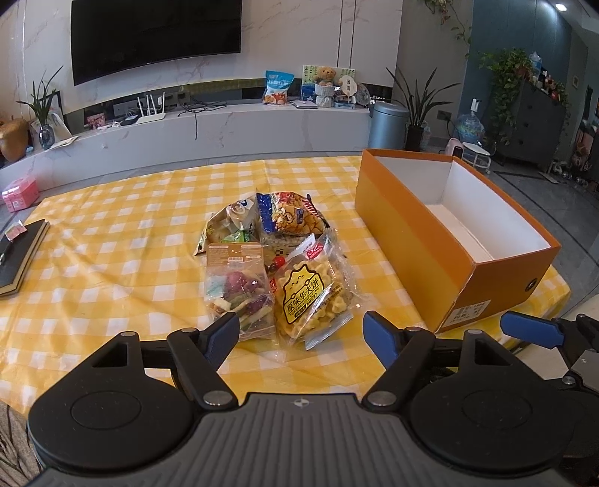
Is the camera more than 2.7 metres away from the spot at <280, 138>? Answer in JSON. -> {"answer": false}
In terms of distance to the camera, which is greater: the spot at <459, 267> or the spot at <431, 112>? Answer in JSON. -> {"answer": "spot at <431, 112>"}
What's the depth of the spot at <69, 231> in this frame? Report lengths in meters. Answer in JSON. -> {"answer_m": 0.42}
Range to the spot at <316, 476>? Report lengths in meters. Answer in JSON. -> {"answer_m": 0.04}
